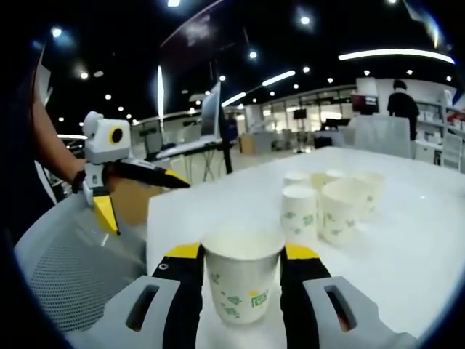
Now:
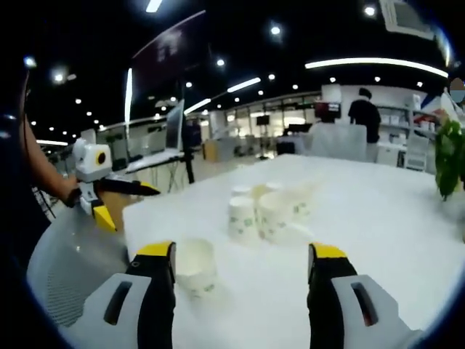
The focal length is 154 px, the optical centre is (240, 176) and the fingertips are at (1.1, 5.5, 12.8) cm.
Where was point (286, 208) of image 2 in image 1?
[358, 201]
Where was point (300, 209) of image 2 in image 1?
[367, 204]
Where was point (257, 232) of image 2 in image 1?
[316, 234]
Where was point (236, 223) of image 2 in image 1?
[292, 220]
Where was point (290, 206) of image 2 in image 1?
[361, 198]
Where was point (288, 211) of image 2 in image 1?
[360, 204]
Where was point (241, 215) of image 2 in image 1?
[300, 209]
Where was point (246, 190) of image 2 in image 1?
[303, 178]
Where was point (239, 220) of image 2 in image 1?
[297, 216]
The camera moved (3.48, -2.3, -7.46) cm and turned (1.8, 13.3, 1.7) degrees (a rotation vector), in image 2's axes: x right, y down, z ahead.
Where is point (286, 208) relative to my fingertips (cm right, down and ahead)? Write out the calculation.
In image 1: (358, 201)
Lens distortion: too large to triangulate
Depth ≈ 26.6 cm
Right of the camera ≈ 8.4 cm
Down from the camera ≈ 5.9 cm
From the fingertips = (right, down, depth) − fingertips = (8.4, 5.9, 26.6) − (1.1, 5.5, 12.8) = (7.3, 0.4, 13.8) cm
Between the fingers? no
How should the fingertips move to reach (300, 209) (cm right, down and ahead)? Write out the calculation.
In image 1: (367, 204)
Lens distortion: too large to triangulate
Depth ≈ 32.0 cm
Right of the camera ≈ 13.5 cm
Down from the camera ≈ 7.5 cm
From the fingertips = (right, down, depth) − fingertips = (13.5, 7.5, 32.0) − (1.1, 5.5, 12.8) = (12.4, 2.0, 19.2) cm
Between the fingers? no
